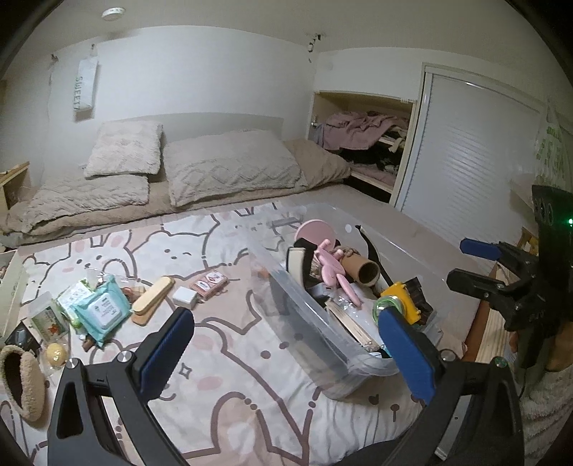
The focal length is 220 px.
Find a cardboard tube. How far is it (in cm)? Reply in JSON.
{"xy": [365, 271], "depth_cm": 34.1}
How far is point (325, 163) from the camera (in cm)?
120.5
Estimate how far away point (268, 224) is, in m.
0.475
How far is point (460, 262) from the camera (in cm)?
71.2
